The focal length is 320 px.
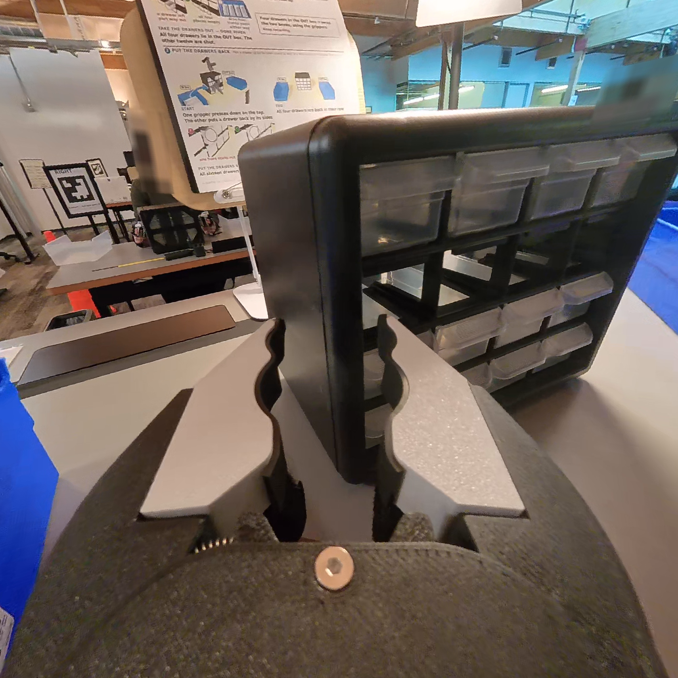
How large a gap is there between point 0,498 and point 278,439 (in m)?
0.203

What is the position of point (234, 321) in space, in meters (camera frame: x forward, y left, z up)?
(0.469, 0.157, 0.024)

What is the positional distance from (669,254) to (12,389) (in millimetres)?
648

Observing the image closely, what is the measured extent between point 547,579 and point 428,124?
0.480 feet

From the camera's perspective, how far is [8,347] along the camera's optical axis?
436mm

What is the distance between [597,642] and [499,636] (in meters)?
0.016

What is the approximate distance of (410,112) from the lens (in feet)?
0.420

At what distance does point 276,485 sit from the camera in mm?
72

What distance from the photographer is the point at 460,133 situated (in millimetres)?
138

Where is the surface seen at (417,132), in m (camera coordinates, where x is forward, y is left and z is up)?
(0.129, -0.030, 0.080)

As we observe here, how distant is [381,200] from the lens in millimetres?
140

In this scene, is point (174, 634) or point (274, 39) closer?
point (174, 634)

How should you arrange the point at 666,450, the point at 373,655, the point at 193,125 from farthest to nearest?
1. the point at 193,125
2. the point at 666,450
3. the point at 373,655

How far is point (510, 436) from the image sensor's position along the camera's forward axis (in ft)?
0.253

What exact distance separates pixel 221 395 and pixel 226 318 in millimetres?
421

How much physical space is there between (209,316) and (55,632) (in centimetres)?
48.1

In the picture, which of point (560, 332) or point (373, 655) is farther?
point (560, 332)

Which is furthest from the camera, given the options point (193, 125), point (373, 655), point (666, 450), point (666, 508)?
point (193, 125)

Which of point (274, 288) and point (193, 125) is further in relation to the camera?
point (193, 125)

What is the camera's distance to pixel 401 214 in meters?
0.150

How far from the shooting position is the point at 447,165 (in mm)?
144

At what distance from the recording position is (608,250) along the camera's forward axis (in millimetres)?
253

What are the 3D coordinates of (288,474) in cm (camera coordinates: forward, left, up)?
(23.2, 3.9, -10.1)
